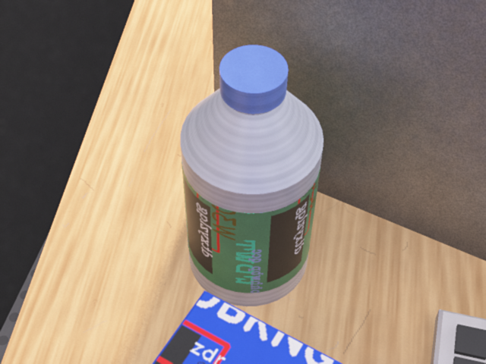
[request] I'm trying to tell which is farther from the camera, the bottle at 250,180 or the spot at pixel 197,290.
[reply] The spot at pixel 197,290
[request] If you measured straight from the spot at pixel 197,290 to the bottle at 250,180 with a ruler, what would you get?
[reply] Approx. 11.3 centimetres
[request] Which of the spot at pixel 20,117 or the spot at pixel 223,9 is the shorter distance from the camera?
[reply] The spot at pixel 223,9
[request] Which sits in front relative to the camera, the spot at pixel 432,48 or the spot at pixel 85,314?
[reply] The spot at pixel 432,48
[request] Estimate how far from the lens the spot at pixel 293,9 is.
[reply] Approx. 40.4 centimetres
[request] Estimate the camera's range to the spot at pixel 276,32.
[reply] Approx. 42.1 centimetres
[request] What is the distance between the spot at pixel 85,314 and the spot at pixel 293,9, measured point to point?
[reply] Approx. 20.0 centimetres
